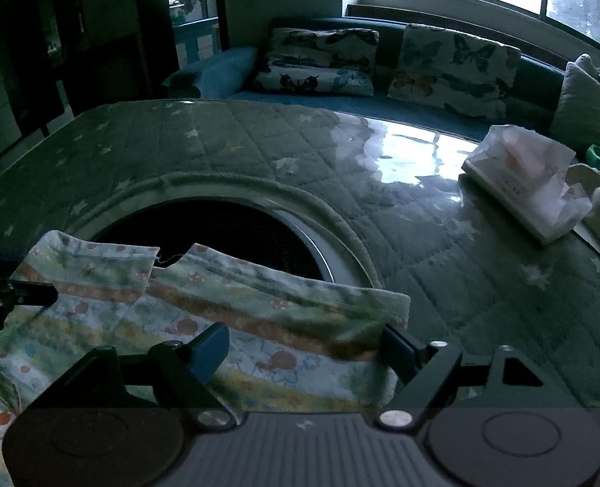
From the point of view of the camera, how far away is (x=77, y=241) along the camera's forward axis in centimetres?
23.4

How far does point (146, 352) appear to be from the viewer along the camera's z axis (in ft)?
0.526

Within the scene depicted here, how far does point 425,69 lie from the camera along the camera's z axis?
4.160 ft

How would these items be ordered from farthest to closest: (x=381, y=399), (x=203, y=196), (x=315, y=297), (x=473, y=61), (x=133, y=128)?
(x=473, y=61), (x=133, y=128), (x=203, y=196), (x=315, y=297), (x=381, y=399)

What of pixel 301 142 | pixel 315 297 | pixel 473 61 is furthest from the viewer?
pixel 473 61

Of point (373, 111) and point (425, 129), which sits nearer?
point (425, 129)

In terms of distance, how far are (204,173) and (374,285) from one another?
0.203 meters

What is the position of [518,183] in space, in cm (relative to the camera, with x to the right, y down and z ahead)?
(19.3, -5.5, 22.0)

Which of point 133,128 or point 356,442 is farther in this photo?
point 133,128

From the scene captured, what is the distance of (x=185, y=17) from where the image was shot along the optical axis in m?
2.805

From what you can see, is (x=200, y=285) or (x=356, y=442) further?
(x=200, y=285)

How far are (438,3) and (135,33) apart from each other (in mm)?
2374

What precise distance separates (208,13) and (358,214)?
169.78 inches

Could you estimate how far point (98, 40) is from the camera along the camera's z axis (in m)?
1.975

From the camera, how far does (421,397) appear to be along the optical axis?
6.2cm

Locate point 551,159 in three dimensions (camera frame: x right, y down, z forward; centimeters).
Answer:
(20.8, -7.2, 18.7)

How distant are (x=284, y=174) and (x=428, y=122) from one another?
111.7 centimetres

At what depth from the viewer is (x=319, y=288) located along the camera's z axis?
192 millimetres

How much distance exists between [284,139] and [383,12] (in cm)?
182.6

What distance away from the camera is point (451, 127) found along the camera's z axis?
113.4cm

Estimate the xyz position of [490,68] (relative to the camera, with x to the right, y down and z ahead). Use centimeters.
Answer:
(93.1, -87.4, 112.5)

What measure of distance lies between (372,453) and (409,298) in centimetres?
13.8

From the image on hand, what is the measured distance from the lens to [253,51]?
4.826ft
